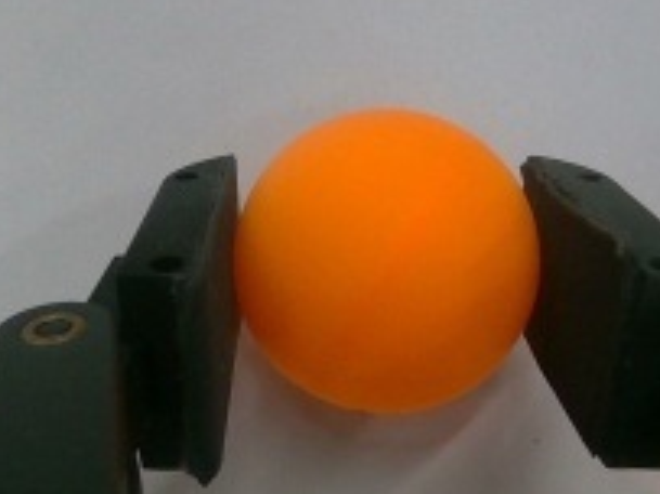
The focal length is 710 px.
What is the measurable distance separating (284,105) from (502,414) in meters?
0.063

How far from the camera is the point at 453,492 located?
4.10 inches

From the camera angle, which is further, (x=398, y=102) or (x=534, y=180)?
(x=398, y=102)

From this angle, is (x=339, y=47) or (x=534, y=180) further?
(x=339, y=47)

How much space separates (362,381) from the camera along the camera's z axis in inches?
3.35

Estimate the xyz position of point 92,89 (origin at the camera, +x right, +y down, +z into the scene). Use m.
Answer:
(-0.040, -0.027, 0.121)

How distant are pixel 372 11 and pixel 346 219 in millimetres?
63

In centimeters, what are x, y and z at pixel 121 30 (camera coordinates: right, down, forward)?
(-3.7, -3.8, 12.6)

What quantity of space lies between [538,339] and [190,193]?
5.4cm

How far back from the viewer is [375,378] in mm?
85

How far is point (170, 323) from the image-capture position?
77 mm

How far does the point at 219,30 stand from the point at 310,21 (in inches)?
0.66

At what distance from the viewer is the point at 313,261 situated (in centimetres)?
8.5

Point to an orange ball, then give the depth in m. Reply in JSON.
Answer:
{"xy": [388, 261], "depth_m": 0.083}

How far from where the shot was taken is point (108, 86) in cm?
12.2

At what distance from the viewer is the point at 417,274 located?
0.272 ft

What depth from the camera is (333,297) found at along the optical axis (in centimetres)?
8.4

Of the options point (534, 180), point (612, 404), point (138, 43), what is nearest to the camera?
point (612, 404)
